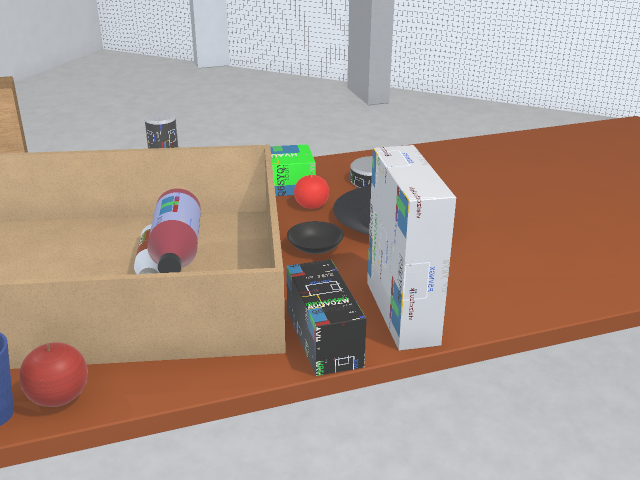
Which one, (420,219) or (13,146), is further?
(13,146)

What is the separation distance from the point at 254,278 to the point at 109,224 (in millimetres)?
447

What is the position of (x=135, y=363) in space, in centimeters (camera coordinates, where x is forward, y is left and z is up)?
(92.2, 22.7, -15.2)

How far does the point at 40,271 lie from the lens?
3.621 ft

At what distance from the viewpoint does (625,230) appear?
122.9 centimetres

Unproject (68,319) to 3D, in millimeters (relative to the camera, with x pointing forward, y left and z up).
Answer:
(886, 297, -94)

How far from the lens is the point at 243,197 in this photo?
1262 millimetres

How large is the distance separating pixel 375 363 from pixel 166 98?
10.306 ft

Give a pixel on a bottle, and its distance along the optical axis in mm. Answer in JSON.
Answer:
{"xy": [174, 230], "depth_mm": 1003}

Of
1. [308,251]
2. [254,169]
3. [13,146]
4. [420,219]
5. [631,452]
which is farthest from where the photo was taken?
[13,146]

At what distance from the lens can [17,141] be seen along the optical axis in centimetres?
245.0

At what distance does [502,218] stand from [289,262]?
0.383 meters

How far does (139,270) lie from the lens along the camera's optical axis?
1.047 m

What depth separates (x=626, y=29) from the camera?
3.408m

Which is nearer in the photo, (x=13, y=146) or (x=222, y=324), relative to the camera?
(x=222, y=324)

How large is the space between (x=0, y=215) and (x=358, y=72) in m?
2.773

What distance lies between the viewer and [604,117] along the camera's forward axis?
11.806 feet

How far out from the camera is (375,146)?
3263mm
